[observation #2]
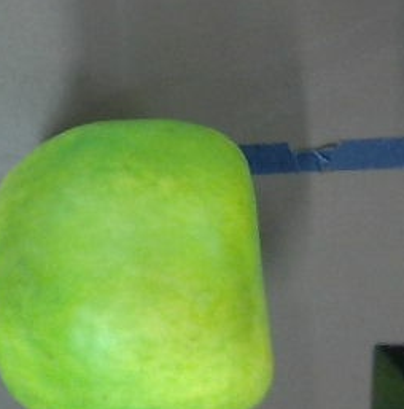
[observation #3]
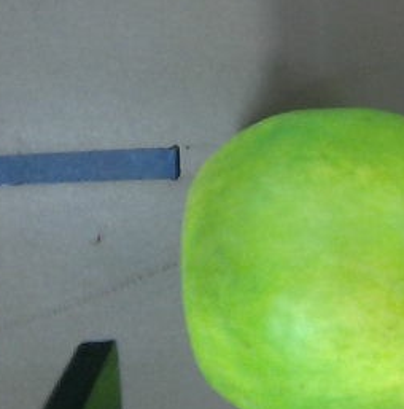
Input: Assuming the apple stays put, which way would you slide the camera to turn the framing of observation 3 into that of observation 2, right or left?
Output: Right.
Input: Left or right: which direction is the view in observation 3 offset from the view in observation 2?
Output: Left.
